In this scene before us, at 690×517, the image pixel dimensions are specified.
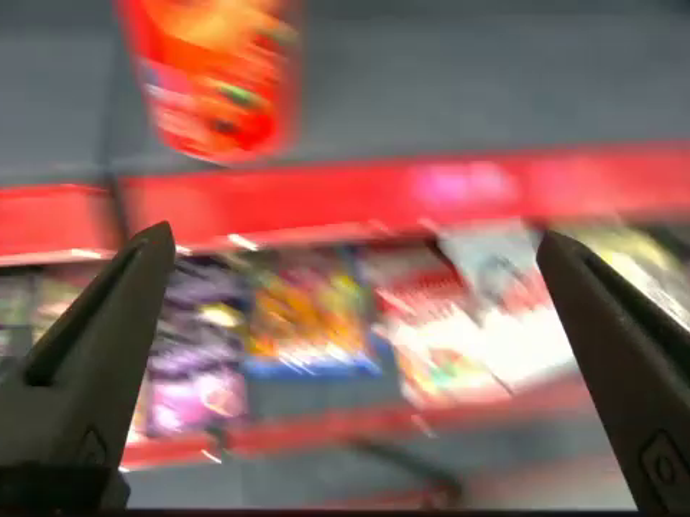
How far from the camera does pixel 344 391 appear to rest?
589mm

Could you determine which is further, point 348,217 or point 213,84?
point 348,217

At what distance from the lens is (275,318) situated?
1.998 ft

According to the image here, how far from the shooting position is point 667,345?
9.0 centimetres

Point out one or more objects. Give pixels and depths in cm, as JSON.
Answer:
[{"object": "red can", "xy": [210, 72], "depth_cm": 20.0}]

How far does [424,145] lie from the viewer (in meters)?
0.259

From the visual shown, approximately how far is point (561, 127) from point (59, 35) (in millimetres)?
326

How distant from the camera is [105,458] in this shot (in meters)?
0.082

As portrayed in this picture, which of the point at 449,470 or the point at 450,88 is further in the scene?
the point at 449,470

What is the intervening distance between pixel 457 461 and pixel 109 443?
974 millimetres

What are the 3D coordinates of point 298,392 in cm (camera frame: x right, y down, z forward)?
(-5.9, 16.7, 58.0)

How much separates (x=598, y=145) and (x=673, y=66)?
12.7 cm

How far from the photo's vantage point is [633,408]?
9.0 centimetres

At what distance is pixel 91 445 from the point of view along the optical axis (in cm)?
7.7

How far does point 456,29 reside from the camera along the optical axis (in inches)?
13.78

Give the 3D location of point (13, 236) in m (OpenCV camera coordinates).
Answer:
(-0.171, -0.011, 0.234)

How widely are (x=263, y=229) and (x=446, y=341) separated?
42.9cm

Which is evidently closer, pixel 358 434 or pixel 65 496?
pixel 65 496
